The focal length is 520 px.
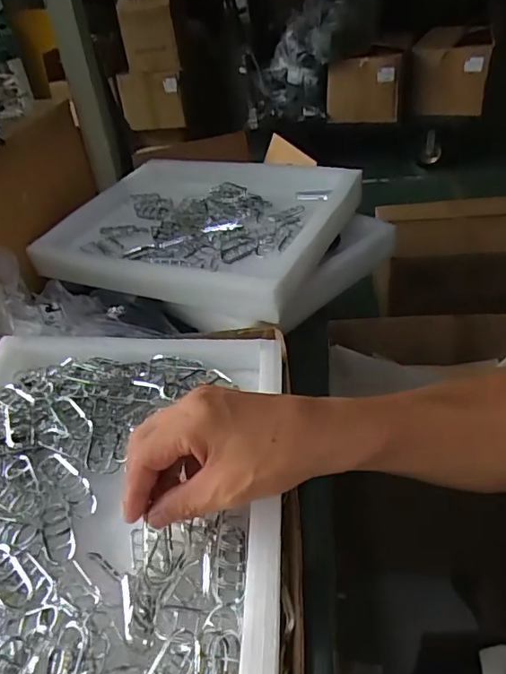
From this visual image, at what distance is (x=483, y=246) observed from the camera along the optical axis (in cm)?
160.1

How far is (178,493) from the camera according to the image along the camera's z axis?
315mm

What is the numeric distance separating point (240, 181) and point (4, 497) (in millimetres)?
527

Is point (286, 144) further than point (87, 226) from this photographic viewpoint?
Yes

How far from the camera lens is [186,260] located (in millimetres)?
609

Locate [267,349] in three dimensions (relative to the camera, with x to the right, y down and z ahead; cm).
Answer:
(1.4, 1.3, 49.3)

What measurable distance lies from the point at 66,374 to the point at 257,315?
201mm

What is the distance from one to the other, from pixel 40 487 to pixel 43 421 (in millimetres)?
58

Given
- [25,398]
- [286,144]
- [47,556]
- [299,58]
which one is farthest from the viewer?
[299,58]

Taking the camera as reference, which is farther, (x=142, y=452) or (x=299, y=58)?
(x=299, y=58)

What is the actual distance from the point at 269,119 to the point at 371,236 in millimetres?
2323

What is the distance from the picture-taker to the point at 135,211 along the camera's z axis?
735 mm

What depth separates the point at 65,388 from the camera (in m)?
0.452

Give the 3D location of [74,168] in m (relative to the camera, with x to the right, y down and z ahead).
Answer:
(-0.258, -0.243, 0.747)

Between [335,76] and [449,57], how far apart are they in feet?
1.570

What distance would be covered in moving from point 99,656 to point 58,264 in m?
0.471

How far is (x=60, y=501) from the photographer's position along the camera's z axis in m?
0.378

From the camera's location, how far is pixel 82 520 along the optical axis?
0.369 meters

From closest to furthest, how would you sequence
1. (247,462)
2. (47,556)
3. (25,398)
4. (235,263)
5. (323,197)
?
(247,462)
(47,556)
(25,398)
(235,263)
(323,197)

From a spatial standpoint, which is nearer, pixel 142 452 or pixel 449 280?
pixel 142 452

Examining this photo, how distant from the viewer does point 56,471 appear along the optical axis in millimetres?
395

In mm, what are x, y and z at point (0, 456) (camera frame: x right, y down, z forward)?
(-199, 94, 396)

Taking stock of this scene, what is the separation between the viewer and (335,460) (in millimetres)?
312
